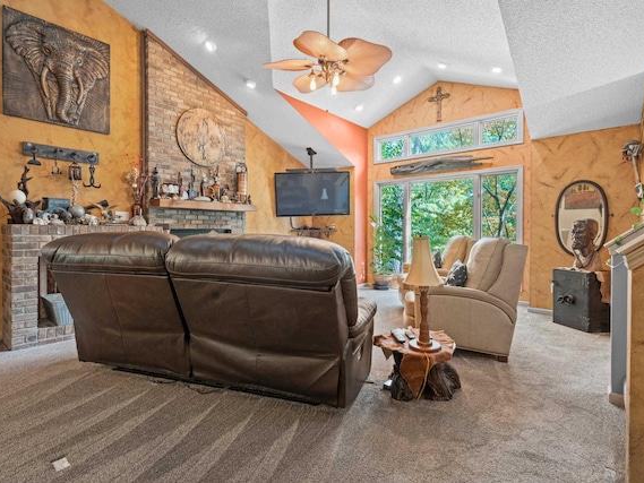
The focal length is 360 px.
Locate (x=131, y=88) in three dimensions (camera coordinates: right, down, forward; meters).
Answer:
(-2.52, -2.02, 4.67)

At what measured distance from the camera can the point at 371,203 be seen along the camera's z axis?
23.3 feet

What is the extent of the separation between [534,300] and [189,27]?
5711mm

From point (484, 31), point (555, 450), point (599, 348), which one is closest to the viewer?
point (555, 450)

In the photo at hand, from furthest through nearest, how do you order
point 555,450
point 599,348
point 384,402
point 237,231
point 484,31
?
point 237,231 → point 484,31 → point 599,348 → point 384,402 → point 555,450

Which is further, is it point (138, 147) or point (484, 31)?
point (138, 147)

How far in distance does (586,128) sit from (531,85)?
3.74 ft

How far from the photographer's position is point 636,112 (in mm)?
4041

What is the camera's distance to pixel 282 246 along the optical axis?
172cm

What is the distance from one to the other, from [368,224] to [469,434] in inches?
218

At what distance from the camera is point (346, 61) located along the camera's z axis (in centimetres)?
318

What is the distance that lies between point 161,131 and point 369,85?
294 cm

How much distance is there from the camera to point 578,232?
403 cm

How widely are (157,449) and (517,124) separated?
589 centimetres

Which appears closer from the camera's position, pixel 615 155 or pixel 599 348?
pixel 599 348

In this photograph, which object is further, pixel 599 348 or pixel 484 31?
pixel 484 31

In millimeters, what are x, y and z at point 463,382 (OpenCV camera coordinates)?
(972, 975, 2513)

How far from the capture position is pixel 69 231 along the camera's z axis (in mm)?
3603

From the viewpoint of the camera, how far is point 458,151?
6.00m

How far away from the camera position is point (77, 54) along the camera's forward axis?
4119mm

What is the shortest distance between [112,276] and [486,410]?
7.63 feet

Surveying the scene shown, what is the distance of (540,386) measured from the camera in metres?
2.48

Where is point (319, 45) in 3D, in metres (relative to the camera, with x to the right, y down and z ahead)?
(-0.02, -1.54, 2.82)
